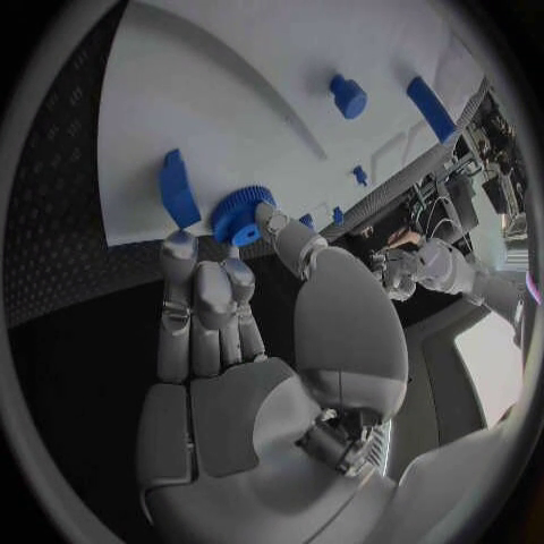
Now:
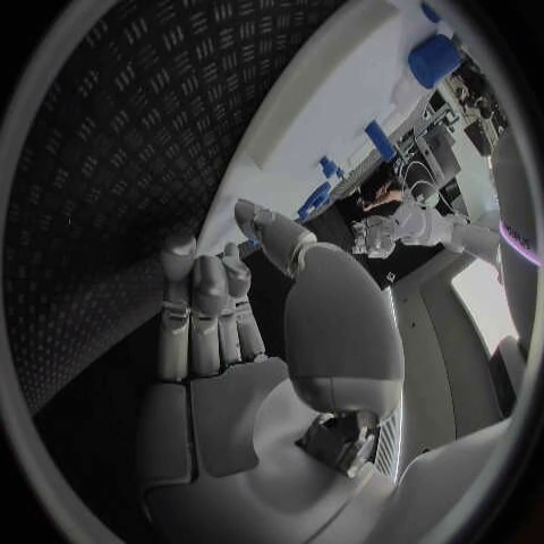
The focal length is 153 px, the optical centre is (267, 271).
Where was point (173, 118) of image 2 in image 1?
moved
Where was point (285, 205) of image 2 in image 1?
[285, 181]
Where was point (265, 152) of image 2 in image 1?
moved
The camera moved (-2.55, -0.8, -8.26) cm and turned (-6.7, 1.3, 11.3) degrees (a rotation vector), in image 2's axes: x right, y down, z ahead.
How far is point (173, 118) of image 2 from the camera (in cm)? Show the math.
Match in image 1: it moved, so can't triangulate
Estimated depth ≈ 3.7 cm
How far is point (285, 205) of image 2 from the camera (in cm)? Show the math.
Match in image 1: (285, 181)
Lens distortion: too large to triangulate
Estimated depth ≈ 20.2 cm
